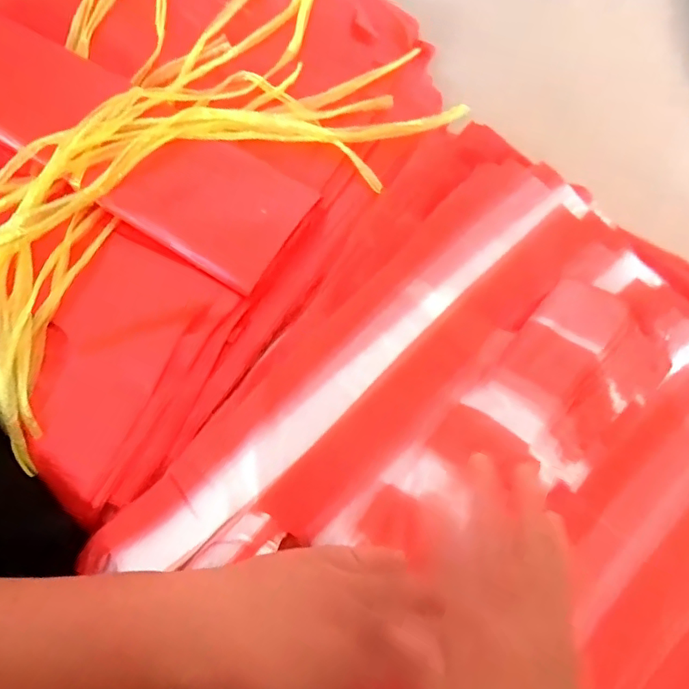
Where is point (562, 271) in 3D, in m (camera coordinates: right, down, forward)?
(0.165, -0.058, 0.434)

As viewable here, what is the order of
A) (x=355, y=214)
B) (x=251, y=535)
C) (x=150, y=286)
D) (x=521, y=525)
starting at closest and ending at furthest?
(x=521, y=525) < (x=251, y=535) < (x=150, y=286) < (x=355, y=214)

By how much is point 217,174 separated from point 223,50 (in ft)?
0.447

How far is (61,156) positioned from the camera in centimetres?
39.5

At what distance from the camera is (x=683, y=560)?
0.410 metres

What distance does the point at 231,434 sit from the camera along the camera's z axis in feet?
1.264

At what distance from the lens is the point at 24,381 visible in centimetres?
37.4

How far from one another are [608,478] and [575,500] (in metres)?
0.032

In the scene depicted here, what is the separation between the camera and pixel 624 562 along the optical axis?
0.401m

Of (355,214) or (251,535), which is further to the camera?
(355,214)

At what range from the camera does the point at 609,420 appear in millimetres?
404

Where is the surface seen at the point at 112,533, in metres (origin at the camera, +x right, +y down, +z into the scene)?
(-0.161, 0.130, 0.361)

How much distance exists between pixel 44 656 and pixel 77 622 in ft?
0.067

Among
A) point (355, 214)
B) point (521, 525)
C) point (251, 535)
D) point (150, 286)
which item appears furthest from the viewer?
point (355, 214)

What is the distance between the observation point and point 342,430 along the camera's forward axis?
0.394 meters

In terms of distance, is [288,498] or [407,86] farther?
[407,86]

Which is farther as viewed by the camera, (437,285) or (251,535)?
(437,285)

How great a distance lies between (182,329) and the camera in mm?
404

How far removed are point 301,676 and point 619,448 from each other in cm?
27.2

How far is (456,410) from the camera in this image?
0.409 metres

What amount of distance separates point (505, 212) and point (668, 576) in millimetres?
284

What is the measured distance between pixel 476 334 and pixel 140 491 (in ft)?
0.912

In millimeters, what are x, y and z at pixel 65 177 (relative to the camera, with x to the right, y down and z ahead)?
(-226, -135, 407)
